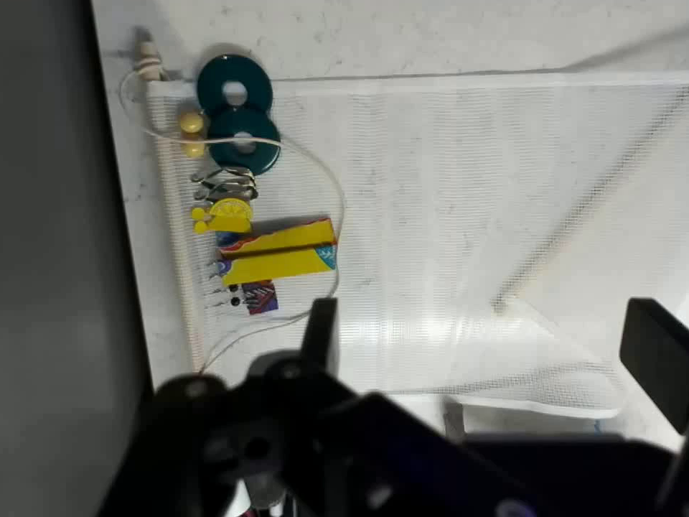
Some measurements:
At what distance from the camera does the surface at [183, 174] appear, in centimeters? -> 41.3 centimeters
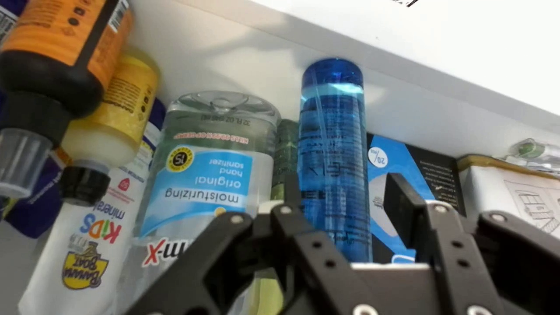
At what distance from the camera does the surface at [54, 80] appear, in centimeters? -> 15.1 centimeters
